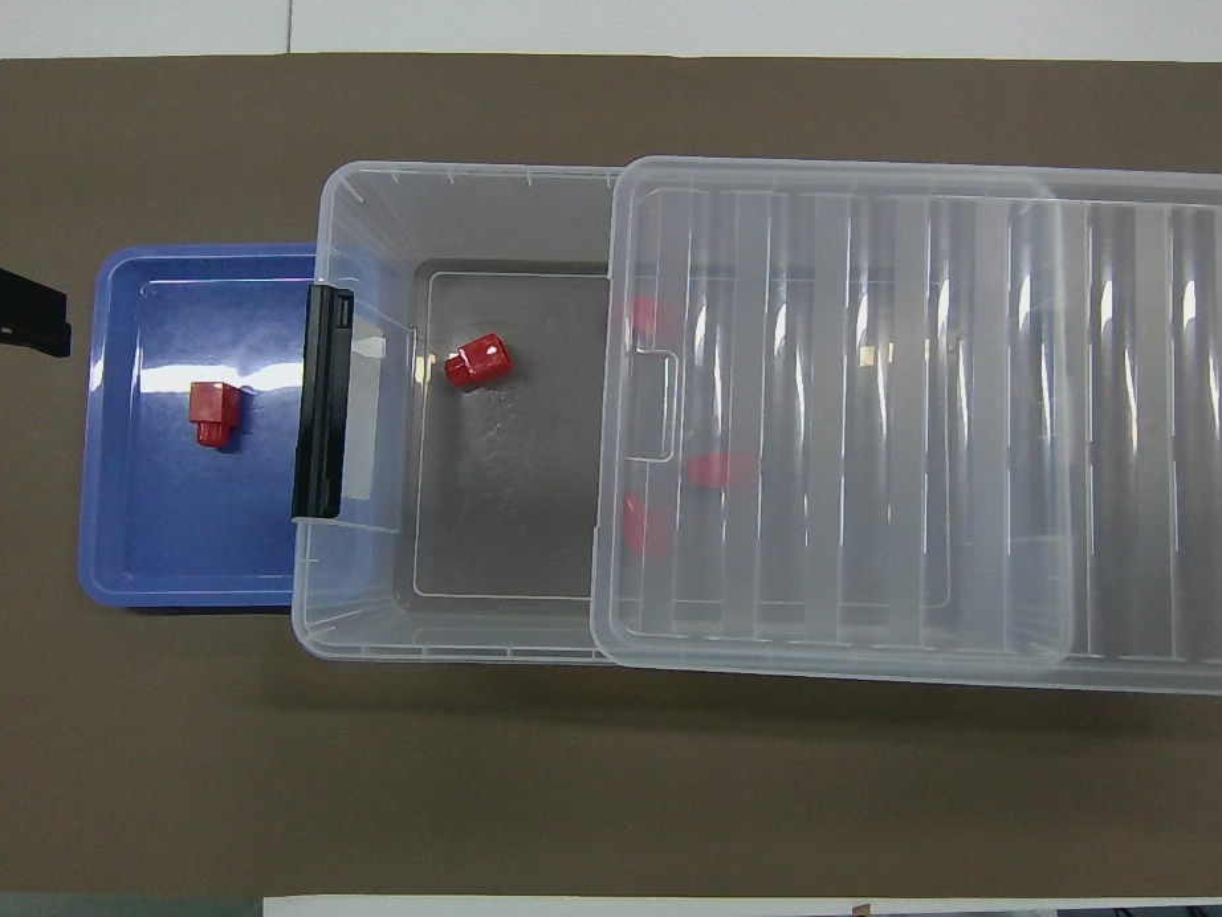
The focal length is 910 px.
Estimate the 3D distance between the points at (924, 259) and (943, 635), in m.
0.29
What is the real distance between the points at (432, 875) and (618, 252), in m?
0.57
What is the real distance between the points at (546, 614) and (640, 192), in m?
0.39
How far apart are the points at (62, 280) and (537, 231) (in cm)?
46.1
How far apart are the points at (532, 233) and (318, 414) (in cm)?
29.5
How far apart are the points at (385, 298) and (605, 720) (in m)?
0.45
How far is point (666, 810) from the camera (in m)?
0.82
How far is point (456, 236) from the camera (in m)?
0.88
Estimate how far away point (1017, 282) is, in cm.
69.5
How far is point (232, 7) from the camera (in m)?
0.91
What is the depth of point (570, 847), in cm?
81.5
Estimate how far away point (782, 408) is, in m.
0.78
